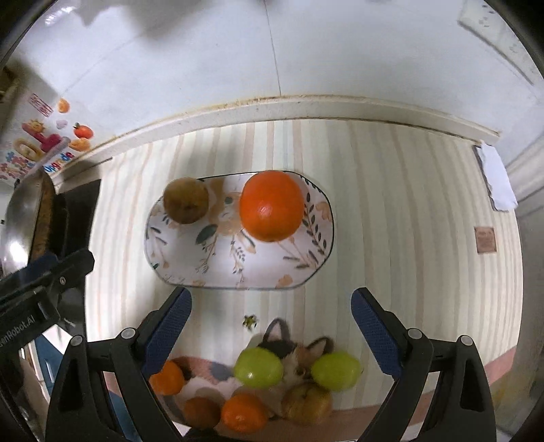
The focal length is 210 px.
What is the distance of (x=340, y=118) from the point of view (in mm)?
328

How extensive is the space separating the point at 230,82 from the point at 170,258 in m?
0.290

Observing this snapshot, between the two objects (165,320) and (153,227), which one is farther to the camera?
(153,227)

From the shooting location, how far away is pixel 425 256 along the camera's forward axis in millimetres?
251

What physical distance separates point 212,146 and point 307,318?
320 mm

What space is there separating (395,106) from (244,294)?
39.9 centimetres

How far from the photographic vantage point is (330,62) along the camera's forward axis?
22.3 cm

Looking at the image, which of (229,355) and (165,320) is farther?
(229,355)

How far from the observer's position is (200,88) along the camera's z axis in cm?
27.3

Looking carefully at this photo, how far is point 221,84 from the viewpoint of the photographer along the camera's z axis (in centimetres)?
27.0

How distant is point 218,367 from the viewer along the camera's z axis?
0.254 metres

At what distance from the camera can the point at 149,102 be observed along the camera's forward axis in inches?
11.03

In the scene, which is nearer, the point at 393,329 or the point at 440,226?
the point at 393,329

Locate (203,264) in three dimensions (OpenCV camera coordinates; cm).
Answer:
(-9.4, 4.5, 28.6)

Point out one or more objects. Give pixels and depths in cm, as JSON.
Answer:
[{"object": "brownish fruit", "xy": [308, 403], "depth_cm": 18.6}]

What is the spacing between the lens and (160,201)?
0.302 meters

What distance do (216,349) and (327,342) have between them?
6.11 inches

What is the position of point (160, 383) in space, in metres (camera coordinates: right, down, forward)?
(-0.157, 0.217, 0.213)
